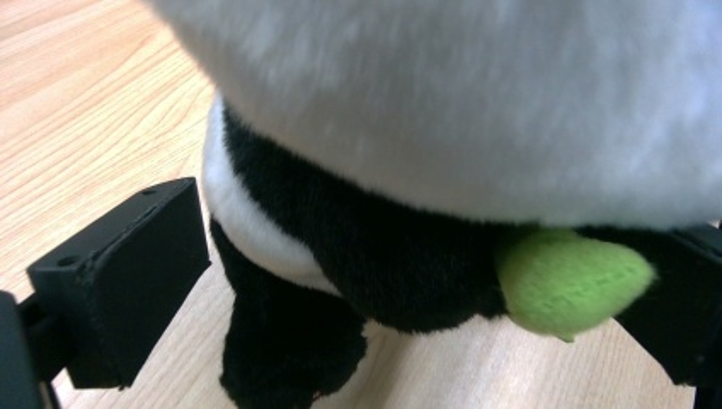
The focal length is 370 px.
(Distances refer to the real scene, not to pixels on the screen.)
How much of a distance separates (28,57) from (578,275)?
30.1 cm

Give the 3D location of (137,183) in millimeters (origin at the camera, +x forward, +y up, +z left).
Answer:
(183, 10, 111)

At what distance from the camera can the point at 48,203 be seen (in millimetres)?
172

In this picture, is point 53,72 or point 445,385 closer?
point 445,385

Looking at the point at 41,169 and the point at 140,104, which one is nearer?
the point at 41,169

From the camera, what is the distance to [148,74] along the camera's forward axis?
22.4 centimetres

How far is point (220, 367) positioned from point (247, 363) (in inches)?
1.55

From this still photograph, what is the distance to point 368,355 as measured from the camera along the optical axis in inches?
6.06

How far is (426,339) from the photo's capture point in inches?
6.30

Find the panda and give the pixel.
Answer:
(383, 247)

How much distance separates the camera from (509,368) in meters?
0.16

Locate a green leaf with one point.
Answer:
(569, 285)

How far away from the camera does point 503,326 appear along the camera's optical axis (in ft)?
0.55

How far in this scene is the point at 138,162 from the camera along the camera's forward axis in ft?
0.62

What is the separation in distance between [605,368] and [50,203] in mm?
265

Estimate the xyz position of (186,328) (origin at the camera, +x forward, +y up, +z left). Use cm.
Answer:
(15.1, -5.1, 7.1)

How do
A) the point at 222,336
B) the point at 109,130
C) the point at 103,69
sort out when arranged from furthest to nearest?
the point at 103,69 → the point at 109,130 → the point at 222,336

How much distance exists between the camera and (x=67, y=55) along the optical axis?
0.23m

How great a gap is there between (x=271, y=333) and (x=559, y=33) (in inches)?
4.17
